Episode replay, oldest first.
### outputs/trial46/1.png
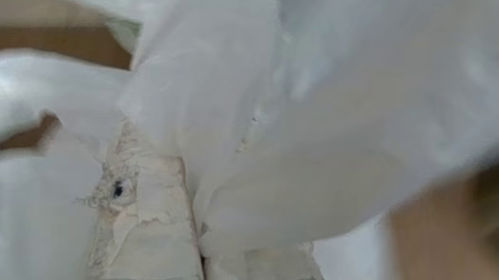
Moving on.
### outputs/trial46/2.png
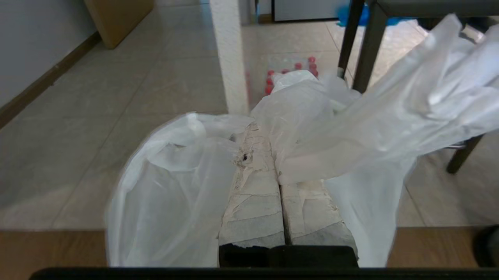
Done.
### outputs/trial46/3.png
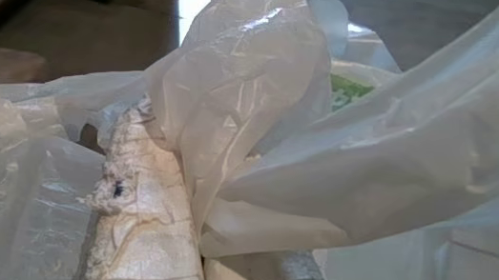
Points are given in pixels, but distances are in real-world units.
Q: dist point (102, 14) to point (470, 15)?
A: 0.76 m
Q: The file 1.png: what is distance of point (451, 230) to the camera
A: 0.78 m
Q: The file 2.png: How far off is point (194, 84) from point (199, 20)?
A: 1.07 m
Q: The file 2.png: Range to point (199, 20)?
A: 2.20 m
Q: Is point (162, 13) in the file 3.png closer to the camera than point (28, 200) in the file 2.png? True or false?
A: false
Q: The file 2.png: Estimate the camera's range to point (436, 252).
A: 0.71 m
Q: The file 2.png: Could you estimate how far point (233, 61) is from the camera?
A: 0.43 m
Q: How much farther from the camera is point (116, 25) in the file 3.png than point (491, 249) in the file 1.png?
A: 0.54 m
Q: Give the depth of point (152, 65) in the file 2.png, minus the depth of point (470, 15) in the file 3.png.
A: 0.26 m
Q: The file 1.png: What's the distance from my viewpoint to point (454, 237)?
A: 0.78 m
